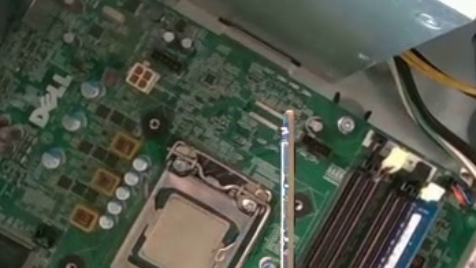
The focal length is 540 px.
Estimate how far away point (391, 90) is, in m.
0.266
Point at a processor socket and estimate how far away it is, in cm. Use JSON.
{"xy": [200, 220], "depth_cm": 24.4}
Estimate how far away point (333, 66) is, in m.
0.226
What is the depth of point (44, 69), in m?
0.247
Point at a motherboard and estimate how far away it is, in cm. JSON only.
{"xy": [85, 250], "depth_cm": 24.6}
